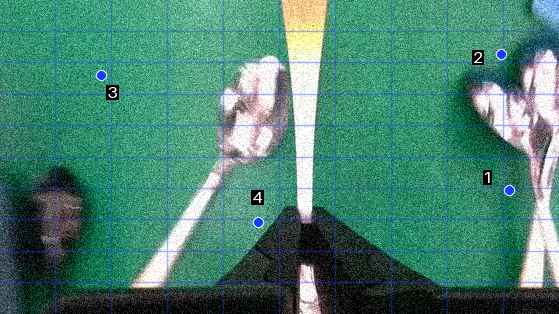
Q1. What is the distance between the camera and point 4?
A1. Depth: 15.9 cm.

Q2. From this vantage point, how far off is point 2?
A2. 17.6 cm or so.

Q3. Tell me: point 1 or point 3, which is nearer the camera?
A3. Point 1 is nearer.

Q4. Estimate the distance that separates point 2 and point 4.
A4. Close to 15.7 cm.

